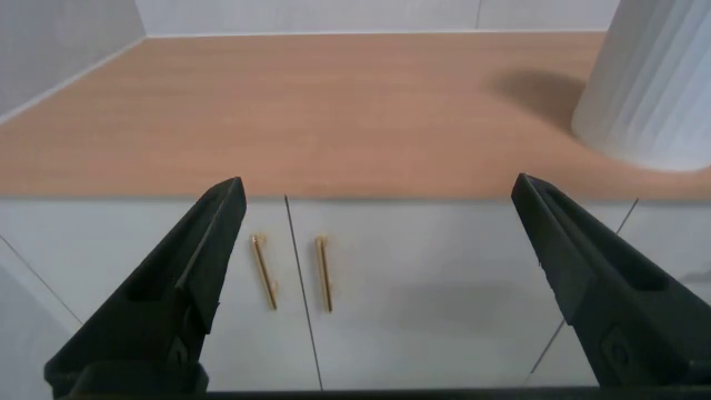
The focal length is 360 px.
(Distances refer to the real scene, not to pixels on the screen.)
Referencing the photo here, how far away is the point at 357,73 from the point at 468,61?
8.51 inches

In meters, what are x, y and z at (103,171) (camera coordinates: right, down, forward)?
(-0.291, -0.041, 0.409)

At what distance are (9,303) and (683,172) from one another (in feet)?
2.969

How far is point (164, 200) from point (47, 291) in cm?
34.7

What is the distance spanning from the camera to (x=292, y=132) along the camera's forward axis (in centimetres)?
46.4

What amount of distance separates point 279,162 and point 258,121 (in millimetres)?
113

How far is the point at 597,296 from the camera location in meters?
0.087

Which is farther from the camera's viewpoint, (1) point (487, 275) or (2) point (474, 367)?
(2) point (474, 367)

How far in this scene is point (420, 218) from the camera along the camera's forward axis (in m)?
0.404

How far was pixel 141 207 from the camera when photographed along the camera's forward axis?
39.9 cm

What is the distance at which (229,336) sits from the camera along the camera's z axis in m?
0.638

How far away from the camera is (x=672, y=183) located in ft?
1.220

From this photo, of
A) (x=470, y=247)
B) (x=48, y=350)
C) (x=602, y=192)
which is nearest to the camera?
(x=602, y=192)

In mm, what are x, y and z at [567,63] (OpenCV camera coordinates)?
(388, -263, 653)

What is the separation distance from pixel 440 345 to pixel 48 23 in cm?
86.5

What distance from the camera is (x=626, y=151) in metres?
0.386

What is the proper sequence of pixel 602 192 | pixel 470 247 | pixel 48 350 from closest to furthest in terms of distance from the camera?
pixel 602 192 → pixel 470 247 → pixel 48 350

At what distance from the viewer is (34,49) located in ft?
1.866

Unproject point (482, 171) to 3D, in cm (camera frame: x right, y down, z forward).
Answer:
(13.8, -3.8, 39.1)

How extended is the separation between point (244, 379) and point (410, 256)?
1.881 feet

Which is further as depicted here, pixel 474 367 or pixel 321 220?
pixel 474 367

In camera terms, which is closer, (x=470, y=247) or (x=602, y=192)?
(x=602, y=192)

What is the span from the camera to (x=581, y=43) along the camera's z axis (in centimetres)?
73.9
